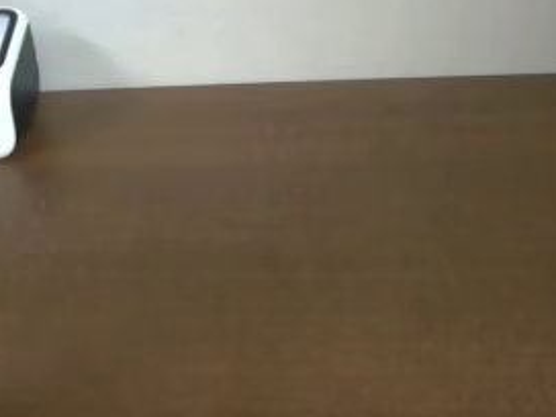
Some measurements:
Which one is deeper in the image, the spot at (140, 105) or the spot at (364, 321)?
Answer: spot at (140, 105)
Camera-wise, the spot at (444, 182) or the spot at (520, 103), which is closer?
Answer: spot at (444, 182)
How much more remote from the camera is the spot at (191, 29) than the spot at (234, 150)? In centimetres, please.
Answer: 7.9
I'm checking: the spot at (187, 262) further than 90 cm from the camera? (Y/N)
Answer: N
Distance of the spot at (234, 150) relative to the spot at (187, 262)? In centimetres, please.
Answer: 14.1
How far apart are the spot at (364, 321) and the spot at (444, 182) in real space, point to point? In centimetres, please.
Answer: 15.2
